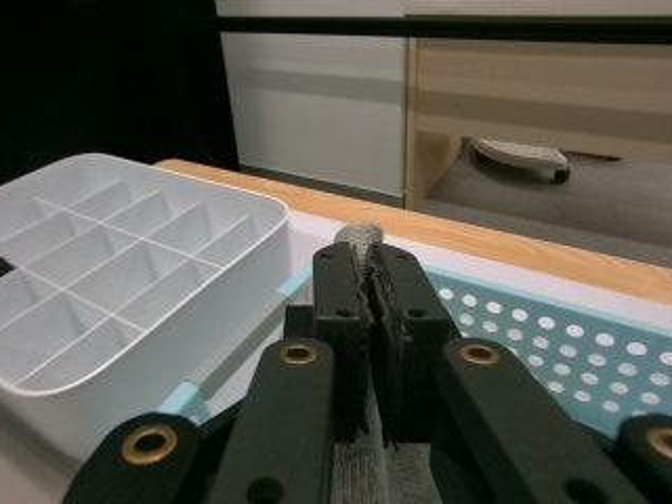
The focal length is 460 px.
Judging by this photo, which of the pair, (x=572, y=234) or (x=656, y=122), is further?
(x=572, y=234)

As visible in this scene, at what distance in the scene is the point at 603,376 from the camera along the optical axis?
0.871 feet

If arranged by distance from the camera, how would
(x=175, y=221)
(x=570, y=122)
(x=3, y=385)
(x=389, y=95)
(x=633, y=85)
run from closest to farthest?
1. (x=3, y=385)
2. (x=175, y=221)
3. (x=633, y=85)
4. (x=570, y=122)
5. (x=389, y=95)

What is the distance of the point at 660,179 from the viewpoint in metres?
1.789

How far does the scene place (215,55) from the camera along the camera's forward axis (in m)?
1.491

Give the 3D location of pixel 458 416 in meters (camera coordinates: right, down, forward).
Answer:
(0.017, 0.023, 0.063)

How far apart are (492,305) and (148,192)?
0.377 meters

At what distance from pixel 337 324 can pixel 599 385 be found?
9.99 inches

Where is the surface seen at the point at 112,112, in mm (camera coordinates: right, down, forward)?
(-704, -440, 1407)

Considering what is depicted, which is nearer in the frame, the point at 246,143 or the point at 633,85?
the point at 633,85

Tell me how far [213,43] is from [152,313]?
1365 mm

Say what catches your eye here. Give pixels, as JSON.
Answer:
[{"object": "grey sock", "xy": [360, 229]}]

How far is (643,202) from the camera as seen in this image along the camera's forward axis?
5.449 ft

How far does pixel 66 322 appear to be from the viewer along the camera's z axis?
1.147ft

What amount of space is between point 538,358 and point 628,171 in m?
1.945

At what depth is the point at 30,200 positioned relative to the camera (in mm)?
473

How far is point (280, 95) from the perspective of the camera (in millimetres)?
1674

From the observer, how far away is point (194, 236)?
44.8 centimetres
